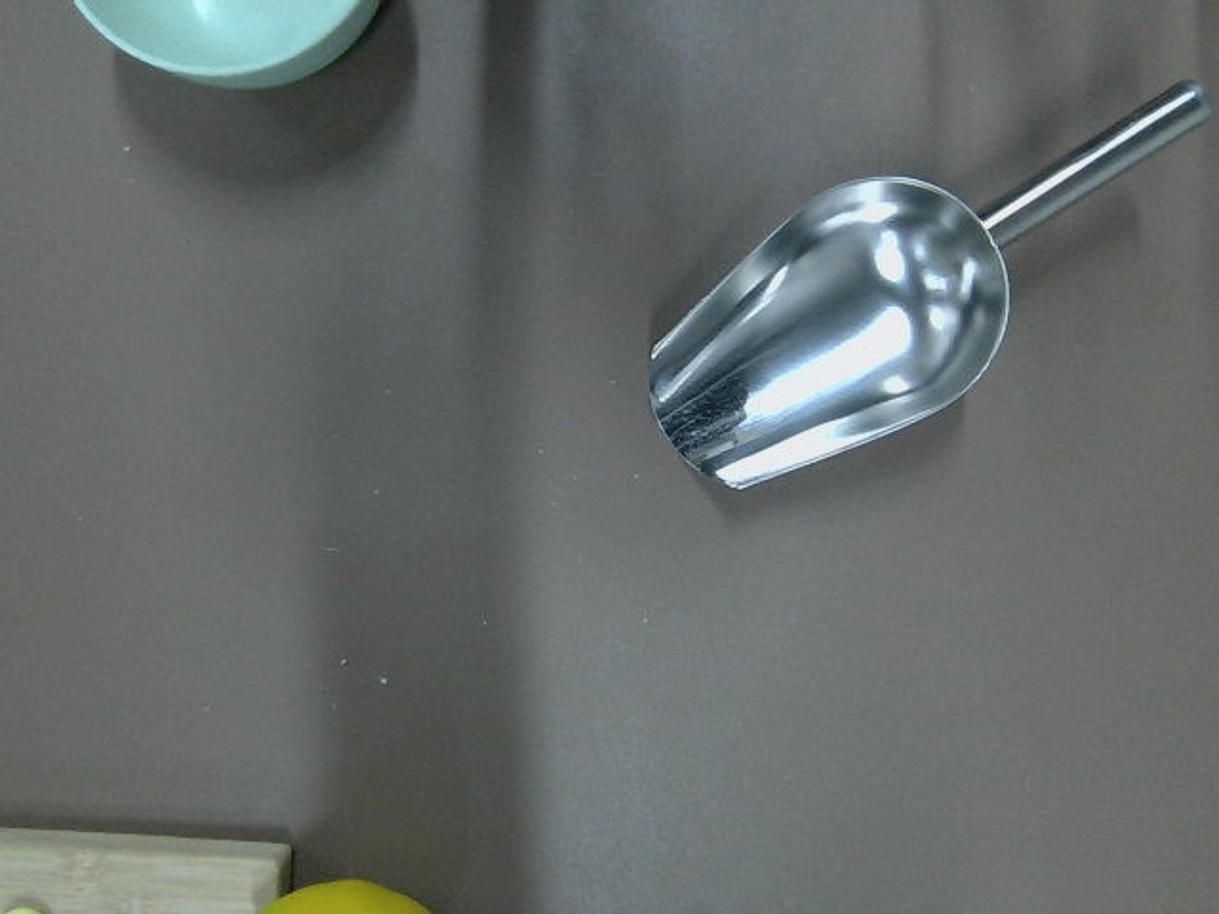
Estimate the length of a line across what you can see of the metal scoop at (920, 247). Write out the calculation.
True size ≈ 8.3 cm
Edges: (863, 181), (999, 340)
Size in pixels = sqrt((999 - 863)^2 + (340 - 181)^2) = 209 px
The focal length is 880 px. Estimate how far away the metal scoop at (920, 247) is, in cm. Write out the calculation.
Depth = focal length * true size / size in pixels = 880 * 8.3 / 209 = 34.9 cm
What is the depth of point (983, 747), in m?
0.380
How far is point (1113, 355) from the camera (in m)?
0.382
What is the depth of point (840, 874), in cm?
38.1
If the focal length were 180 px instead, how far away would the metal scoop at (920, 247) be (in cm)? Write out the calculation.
Depth = focal length * true size / size in pixels = 180 * 8.3 / 209 = 7.1 cm
